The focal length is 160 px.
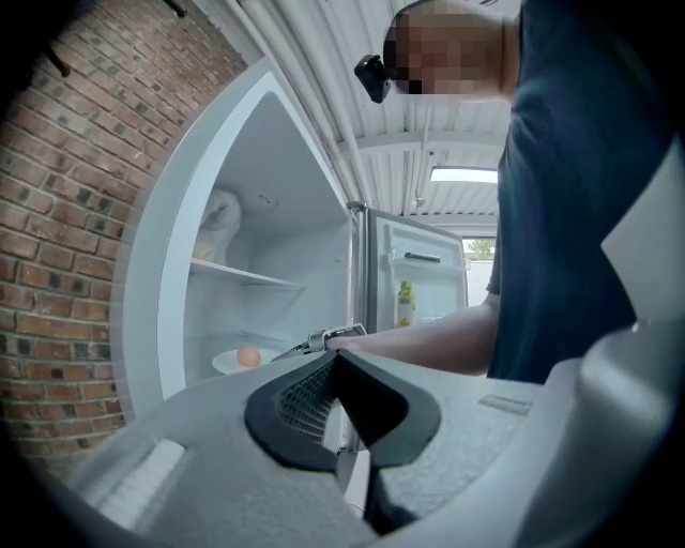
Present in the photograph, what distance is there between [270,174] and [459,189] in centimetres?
300.1

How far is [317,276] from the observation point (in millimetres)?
516

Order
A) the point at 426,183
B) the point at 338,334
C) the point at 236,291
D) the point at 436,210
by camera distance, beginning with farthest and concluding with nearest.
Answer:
the point at 436,210 > the point at 426,183 > the point at 236,291 > the point at 338,334

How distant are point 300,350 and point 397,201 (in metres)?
3.091

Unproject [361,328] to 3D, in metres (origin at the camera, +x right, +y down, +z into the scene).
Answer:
(0.036, 0.103, 0.292)

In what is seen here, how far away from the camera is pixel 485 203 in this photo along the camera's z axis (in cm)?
229.0

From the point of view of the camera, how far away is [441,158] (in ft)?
5.394

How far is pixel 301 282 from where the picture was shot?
52.8cm

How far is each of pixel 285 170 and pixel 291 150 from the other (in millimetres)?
55

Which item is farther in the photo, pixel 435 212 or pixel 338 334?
pixel 435 212

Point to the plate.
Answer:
(231, 364)

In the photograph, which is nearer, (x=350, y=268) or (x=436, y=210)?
(x=350, y=268)

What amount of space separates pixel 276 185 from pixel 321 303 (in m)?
0.351

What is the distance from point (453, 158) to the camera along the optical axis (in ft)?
5.235

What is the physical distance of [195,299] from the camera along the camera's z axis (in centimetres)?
39.6

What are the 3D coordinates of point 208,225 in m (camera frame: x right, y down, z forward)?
(-0.301, -0.108, 0.295)

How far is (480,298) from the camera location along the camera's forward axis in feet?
8.574

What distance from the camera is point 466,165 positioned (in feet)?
5.369
